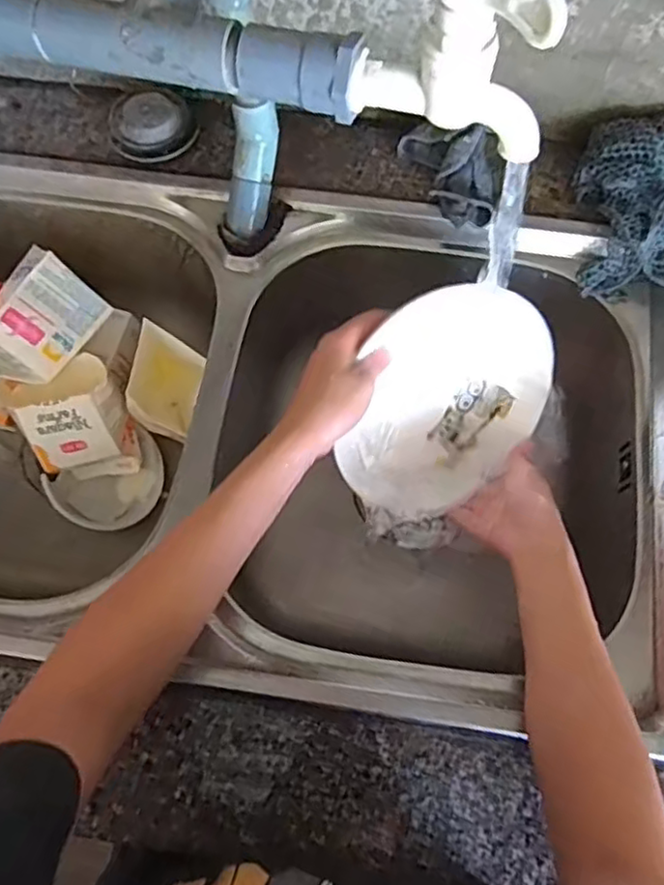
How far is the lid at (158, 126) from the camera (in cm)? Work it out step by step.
Edge pixels: (107, 126), (198, 126)
True size: about 8.1 cm
Size in pixels = 198 - 107 = 91 px
Focal length: about 660 px
Depth = focal length * true size / size in pixels = 660 * 8.1 / 91 = 58.7 cm
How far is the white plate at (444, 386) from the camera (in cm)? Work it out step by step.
Edge pixels: (444, 286), (444, 514)
True size: about 18.3 cm
Size in pixels = 514 - 286 = 228 px
Depth = focal length * true size / size in pixels = 660 * 18.3 / 228 = 53.0 cm
